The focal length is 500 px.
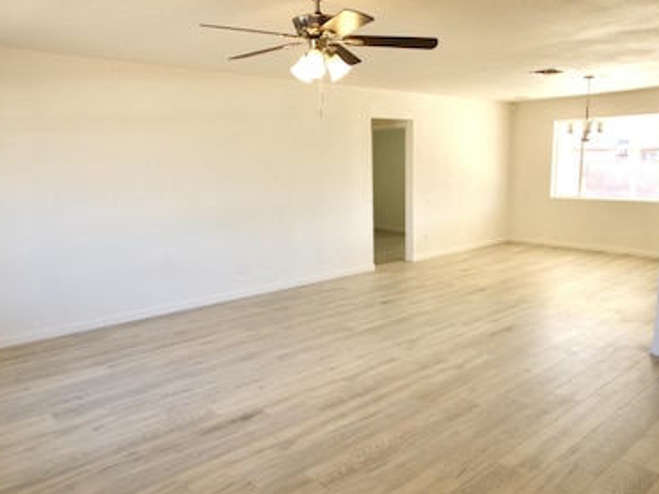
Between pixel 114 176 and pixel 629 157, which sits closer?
pixel 114 176

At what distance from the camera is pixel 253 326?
466 cm

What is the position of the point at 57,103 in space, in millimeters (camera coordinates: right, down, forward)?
(-2224, -1180, 4411)

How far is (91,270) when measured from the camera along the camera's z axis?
15.5ft

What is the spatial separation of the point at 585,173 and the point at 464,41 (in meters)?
4.87

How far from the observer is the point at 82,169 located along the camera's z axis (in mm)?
4569

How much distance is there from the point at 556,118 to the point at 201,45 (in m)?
5.85

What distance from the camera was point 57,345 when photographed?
4377 mm

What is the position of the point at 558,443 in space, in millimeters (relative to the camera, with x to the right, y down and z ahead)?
(1211, 1033, 2524)

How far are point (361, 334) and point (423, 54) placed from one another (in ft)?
8.10

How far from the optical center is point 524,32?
3.57 m

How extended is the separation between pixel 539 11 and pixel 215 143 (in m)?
3.32

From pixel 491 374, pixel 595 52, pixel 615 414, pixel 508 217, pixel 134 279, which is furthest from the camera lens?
pixel 508 217

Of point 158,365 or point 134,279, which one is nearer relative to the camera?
point 158,365

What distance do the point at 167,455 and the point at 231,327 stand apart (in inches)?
79.3

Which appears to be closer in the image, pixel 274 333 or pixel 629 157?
pixel 274 333

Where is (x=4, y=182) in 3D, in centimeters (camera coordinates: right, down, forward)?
(-255, -51, 424)

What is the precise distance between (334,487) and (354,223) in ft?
14.7

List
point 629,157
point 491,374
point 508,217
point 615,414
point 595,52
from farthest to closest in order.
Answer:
point 508,217 → point 629,157 → point 595,52 → point 491,374 → point 615,414

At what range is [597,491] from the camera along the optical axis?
84.1 inches

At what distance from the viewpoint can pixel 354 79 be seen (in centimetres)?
573

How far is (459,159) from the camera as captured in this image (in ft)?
25.0

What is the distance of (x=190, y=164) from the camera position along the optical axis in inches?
202
